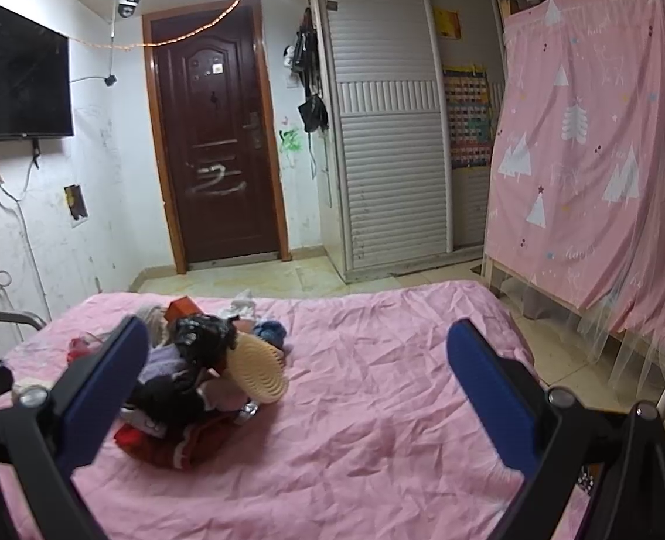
### Depth to the point at (x=323, y=48), please. A rough figure will do.
approx. 1.8 meters

### what is distance of the point at (x=383, y=244) to the camera
A rough figure will do.
approx. 2.3 meters

### Tell me if the point at (x=459, y=361) is nearer to the camera than 0.062 meters.
no

